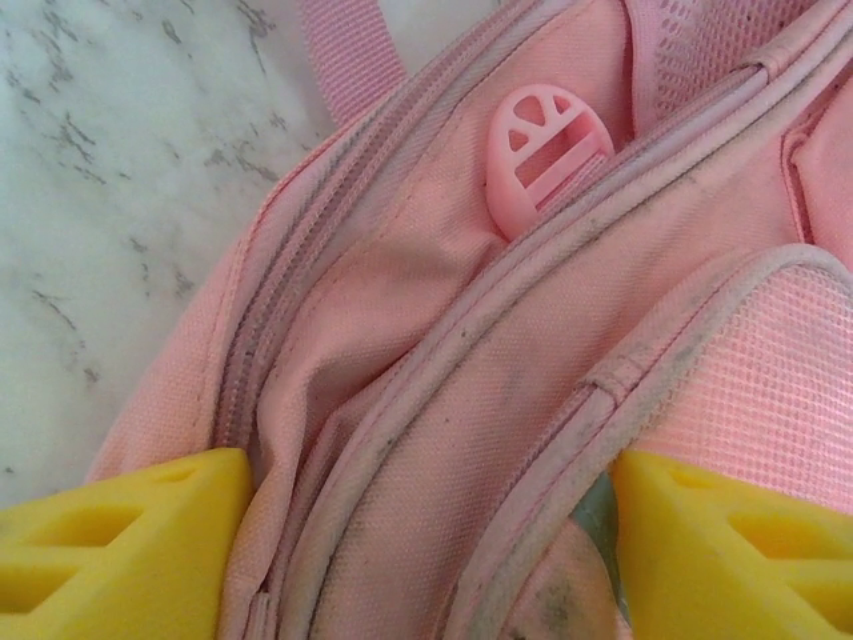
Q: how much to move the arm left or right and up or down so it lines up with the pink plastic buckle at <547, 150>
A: 2.3 cm to the right, 5.0 cm up
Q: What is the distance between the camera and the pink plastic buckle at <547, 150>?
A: 10.6 cm
